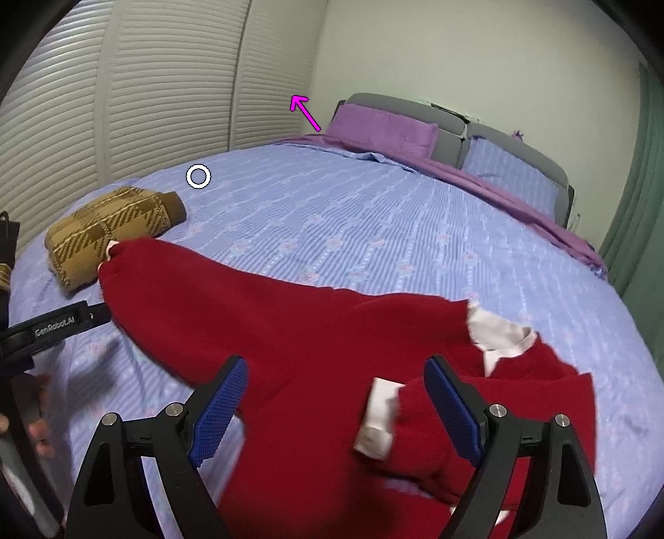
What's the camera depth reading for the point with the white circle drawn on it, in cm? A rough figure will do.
It's about 55 cm away.
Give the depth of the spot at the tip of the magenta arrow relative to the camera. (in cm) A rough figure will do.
Maybe 171 cm.
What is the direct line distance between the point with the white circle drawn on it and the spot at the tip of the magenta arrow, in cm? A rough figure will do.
Approximately 174 cm.
